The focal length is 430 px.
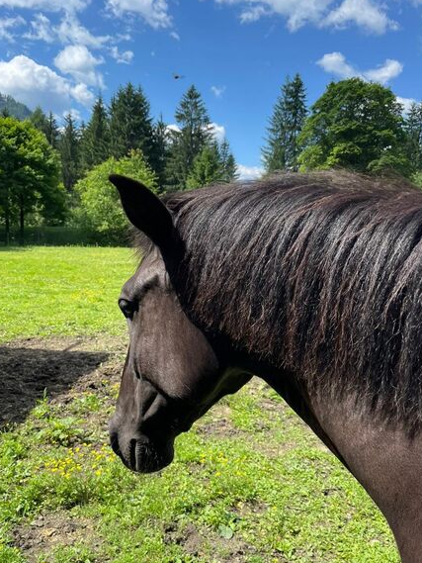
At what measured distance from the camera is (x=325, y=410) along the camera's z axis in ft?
3.84

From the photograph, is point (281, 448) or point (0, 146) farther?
point (0, 146)

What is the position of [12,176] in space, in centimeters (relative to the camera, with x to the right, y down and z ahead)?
(-1791, -943, 3929)

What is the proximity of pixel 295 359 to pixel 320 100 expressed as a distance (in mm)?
39733

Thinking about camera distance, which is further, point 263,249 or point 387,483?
point 263,249

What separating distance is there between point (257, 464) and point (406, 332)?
357cm

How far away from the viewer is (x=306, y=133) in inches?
1457

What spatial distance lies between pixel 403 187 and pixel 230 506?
3.07 meters

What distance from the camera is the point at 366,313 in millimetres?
1039

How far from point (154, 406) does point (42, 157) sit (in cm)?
4488

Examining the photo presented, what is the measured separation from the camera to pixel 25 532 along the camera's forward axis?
3.11m

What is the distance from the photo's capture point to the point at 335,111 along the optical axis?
116 ft

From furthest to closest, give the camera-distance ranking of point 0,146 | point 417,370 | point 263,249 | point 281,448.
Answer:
point 0,146
point 281,448
point 263,249
point 417,370

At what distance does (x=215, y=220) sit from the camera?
1354 millimetres

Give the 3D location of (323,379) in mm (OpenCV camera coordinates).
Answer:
(303, 263, 1143)

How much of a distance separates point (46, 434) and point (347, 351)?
162 inches

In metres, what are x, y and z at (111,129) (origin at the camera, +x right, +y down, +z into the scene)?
(-13.36, -20.38, 58.37)

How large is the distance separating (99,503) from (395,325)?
3.24 m

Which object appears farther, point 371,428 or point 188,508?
point 188,508

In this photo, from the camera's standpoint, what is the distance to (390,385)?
1009mm

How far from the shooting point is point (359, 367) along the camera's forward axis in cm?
105

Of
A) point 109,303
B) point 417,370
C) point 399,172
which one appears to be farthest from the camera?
point 109,303

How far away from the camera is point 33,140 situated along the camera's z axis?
43.4m
